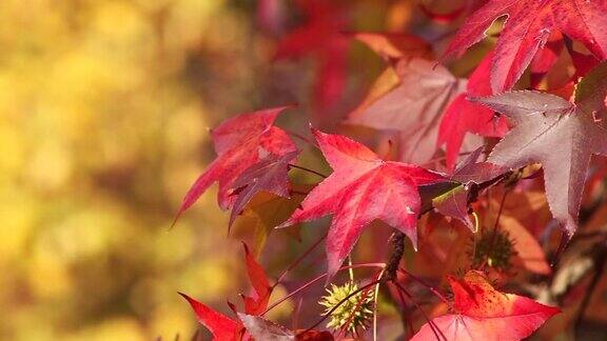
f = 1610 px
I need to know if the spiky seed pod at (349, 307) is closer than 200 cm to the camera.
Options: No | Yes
Yes
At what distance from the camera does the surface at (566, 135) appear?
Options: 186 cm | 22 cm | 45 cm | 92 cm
92 cm
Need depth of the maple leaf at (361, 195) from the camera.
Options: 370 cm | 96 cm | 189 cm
96 cm
